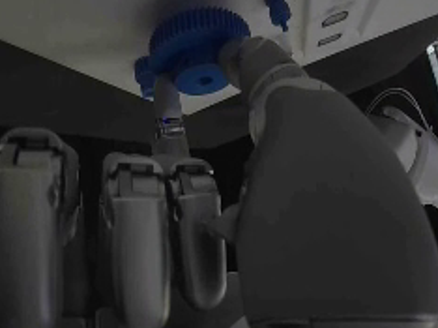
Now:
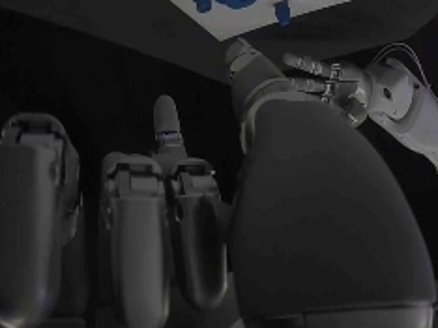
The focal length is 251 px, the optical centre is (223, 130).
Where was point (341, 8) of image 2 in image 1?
[332, 59]
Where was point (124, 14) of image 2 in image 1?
[52, 103]
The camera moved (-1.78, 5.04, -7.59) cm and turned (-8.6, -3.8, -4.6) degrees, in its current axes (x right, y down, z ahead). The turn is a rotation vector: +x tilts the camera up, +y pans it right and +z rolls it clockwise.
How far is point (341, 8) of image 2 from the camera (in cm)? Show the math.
Match in image 1: (332, 59)
Lens distortion: too large to triangulate
Depth by eye ≈ 36.9 cm
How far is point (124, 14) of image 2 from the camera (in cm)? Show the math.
Match in image 1: (52, 103)
Lens distortion: too large to triangulate
Depth by eye ≈ 26.8 cm
